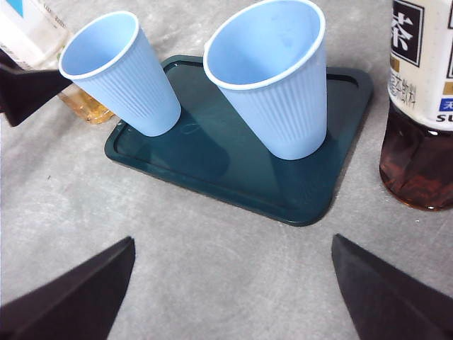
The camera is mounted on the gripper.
I want to know the distance between the gripper fingertips and the dark bottle at 420,107. 10.4 cm
